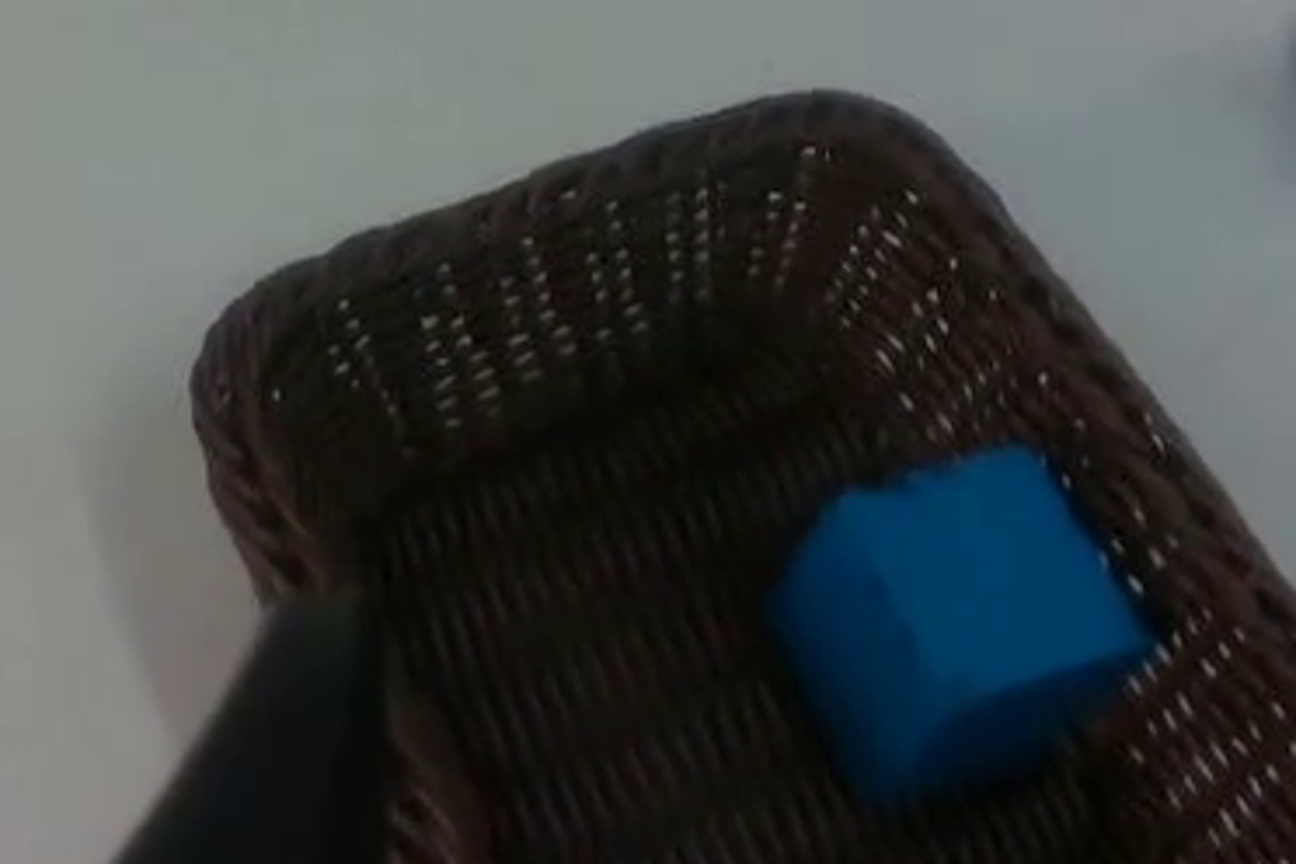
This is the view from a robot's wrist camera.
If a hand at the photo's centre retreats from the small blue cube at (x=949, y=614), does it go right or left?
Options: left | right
left
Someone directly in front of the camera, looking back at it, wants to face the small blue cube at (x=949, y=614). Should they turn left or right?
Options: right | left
left
